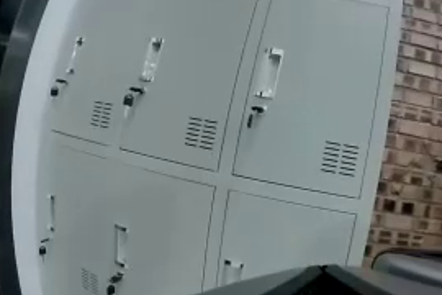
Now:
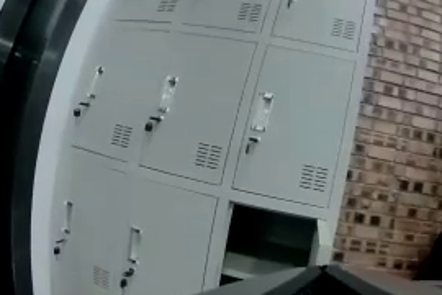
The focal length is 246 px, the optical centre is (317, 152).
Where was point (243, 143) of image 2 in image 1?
[244, 114]
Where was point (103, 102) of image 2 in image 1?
[83, 77]
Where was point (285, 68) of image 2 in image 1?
[298, 16]
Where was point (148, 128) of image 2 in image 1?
[128, 102]
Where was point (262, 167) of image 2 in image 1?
[271, 146]
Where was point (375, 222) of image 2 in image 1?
[408, 209]
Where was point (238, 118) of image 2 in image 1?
[237, 83]
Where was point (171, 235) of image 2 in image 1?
[161, 234]
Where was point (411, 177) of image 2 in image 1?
out of view
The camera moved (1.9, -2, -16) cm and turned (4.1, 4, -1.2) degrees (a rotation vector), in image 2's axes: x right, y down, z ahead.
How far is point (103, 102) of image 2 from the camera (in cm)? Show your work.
Match in image 1: (83, 77)
Lens distortion: too large to triangulate
Estimated depth ≈ 62.0 cm
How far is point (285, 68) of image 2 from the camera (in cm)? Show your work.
Match in image 1: (298, 16)
Lens distortion: too large to triangulate
Estimated depth ≈ 66.6 cm
